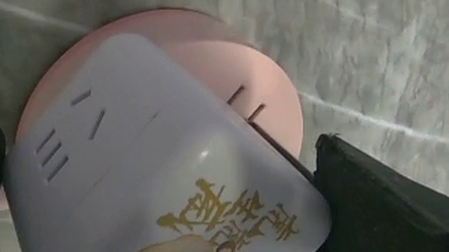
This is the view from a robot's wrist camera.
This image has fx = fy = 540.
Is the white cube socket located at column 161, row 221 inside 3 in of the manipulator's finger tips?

yes

